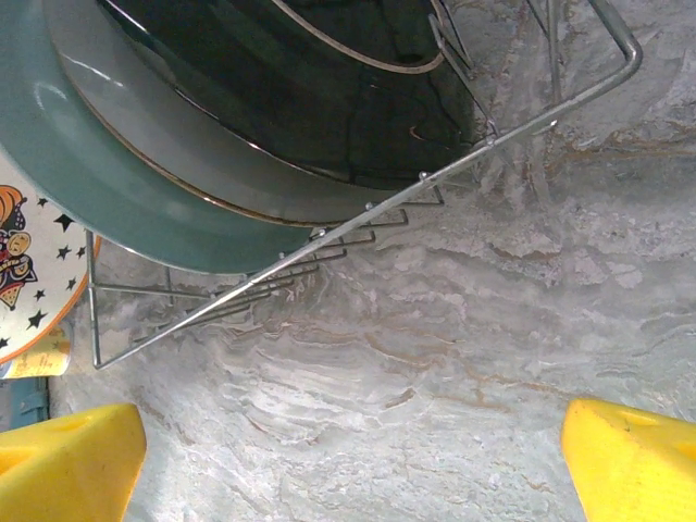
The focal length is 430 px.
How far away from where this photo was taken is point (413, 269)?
28.5cm

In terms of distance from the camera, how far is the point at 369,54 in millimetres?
182

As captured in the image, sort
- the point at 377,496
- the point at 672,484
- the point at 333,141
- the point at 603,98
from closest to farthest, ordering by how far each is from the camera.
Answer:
the point at 672,484, the point at 333,141, the point at 603,98, the point at 377,496

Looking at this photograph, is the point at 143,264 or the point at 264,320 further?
the point at 143,264

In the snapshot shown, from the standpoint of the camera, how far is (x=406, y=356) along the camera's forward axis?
0.28 meters

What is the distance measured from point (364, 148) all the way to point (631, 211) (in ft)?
0.47

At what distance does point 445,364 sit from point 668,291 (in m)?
0.12

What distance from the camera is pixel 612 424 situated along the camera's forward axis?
0.256 ft

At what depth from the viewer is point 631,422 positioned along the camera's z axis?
0.257ft

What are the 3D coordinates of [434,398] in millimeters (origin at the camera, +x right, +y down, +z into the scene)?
(53, 85, 263)

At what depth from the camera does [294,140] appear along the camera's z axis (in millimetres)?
166

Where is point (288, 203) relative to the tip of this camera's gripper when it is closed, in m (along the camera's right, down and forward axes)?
(-0.030, -0.063, 0.112)

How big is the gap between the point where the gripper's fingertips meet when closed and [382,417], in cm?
20.1

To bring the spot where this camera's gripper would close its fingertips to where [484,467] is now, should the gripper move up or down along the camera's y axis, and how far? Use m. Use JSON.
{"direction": "down", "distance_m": 0.081}

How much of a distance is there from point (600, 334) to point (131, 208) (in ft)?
0.80

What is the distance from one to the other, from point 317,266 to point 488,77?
0.18 meters

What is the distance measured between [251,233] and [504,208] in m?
0.15

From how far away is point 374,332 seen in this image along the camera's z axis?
0.968 ft

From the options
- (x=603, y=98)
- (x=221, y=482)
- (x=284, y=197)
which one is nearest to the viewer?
(x=284, y=197)

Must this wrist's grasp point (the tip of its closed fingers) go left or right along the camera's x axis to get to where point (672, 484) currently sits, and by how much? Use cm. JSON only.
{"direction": "right", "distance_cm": 4.8}

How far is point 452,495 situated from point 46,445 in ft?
0.77

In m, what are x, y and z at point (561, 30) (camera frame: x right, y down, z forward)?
(0.127, -0.138, 0.252)

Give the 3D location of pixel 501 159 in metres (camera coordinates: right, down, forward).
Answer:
(0.094, -0.063, 0.261)

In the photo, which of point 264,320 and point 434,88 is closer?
point 434,88

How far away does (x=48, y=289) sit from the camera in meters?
0.38

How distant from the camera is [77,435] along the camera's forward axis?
0.07 meters
